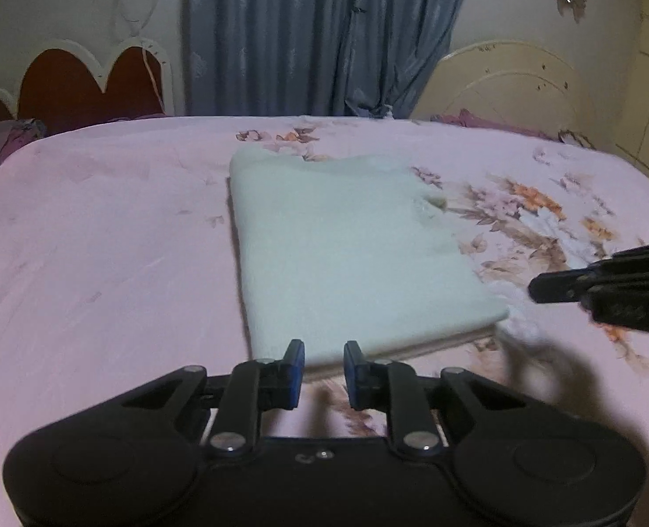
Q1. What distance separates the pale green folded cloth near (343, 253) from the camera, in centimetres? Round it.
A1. Estimated at 24 cm.

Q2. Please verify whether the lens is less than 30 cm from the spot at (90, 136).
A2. No.

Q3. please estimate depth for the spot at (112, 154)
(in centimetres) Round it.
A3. Roughly 38 cm.

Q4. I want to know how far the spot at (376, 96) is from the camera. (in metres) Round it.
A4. I'd estimate 1.54 m.

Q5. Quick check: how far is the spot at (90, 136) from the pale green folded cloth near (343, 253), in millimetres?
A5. approx 496 mm

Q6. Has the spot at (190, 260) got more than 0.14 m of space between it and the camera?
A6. Yes.

